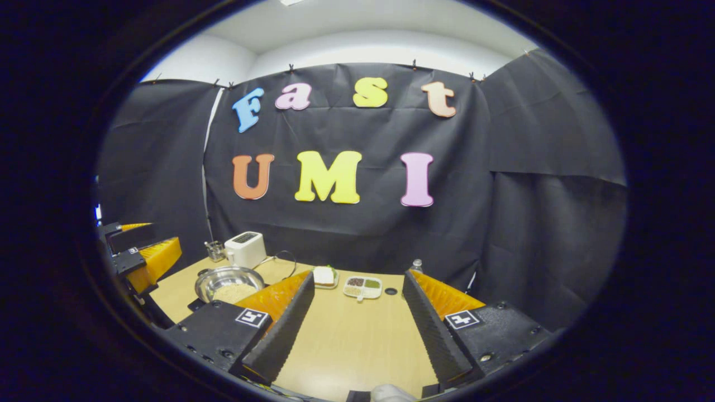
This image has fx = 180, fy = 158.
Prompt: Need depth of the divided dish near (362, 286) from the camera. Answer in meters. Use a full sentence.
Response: In camera coordinates, the divided dish near (362, 286) has a depth of 0.713 m.

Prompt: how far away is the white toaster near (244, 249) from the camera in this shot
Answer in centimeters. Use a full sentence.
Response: The range from the camera to the white toaster near (244, 249) is 71.4 cm.

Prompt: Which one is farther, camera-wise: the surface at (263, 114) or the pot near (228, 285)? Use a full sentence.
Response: Measured from the camera, the farther of the surface at (263, 114) and the pot near (228, 285) is the surface at (263, 114).

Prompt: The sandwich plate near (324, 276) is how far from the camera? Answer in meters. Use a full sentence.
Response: The sandwich plate near (324, 276) sits 0.739 m from the camera.

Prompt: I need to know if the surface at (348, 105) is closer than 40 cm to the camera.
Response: no

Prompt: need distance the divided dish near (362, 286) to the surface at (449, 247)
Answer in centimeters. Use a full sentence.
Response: The distance separating the divided dish near (362, 286) and the surface at (449, 247) is roughly 53.4 cm.

